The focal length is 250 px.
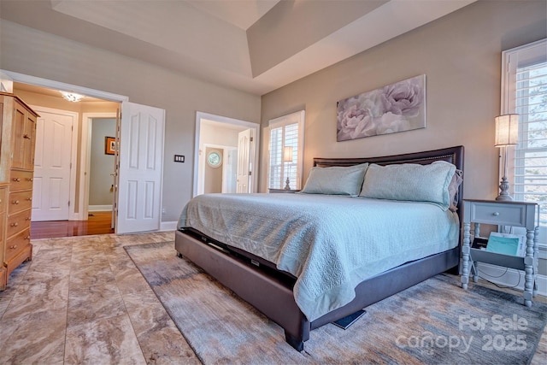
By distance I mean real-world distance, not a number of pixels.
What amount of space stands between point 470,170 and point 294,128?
2.78 m

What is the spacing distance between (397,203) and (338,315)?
1147 millimetres

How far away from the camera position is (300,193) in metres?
3.31

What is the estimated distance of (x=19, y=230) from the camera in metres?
2.19

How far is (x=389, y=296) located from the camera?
1687 millimetres

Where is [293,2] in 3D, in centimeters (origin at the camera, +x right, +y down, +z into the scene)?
(26, -230, 320)

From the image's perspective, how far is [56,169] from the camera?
5090 millimetres

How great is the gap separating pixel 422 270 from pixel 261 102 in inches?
178

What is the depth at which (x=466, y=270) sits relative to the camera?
2.11 metres

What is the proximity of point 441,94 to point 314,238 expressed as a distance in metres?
2.58

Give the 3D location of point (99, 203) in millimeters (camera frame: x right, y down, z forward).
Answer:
(-4551, 537, 6531)

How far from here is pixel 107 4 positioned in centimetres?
305

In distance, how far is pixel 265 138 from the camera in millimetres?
5320

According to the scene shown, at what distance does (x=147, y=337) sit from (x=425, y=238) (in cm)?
197

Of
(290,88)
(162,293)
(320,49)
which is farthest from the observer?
(290,88)

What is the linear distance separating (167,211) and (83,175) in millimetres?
2458

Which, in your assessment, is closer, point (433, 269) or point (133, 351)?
point (133, 351)

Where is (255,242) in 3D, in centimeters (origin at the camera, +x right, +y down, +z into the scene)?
(-12, 39, 165)

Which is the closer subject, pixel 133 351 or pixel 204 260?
pixel 133 351

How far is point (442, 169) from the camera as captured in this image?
2.28 meters

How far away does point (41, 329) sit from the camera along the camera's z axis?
1.36 meters

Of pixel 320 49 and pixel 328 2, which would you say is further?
pixel 320 49

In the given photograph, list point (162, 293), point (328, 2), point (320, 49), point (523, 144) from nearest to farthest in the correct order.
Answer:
point (162, 293), point (523, 144), point (328, 2), point (320, 49)
